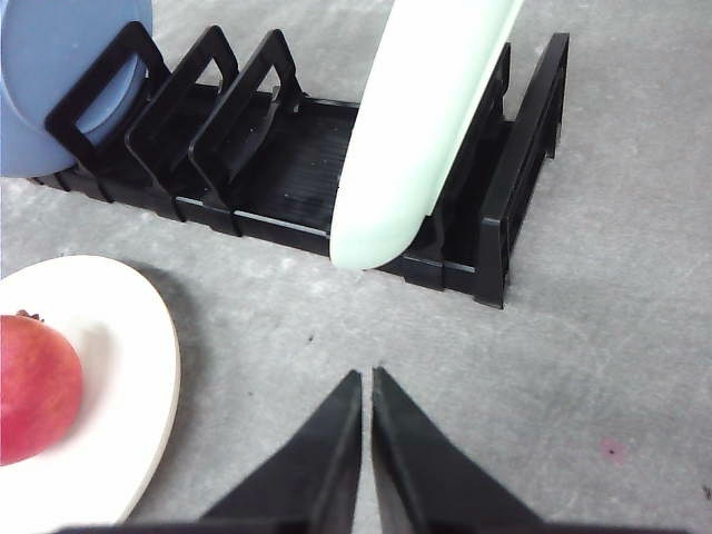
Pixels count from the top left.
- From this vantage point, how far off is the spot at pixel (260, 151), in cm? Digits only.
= 34
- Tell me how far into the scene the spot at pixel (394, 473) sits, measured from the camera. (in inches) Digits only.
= 3
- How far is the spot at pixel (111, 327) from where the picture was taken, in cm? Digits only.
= 32
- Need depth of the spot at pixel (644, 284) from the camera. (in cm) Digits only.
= 25
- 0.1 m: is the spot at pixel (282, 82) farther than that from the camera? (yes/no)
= Yes.
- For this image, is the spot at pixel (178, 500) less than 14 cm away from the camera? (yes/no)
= No.
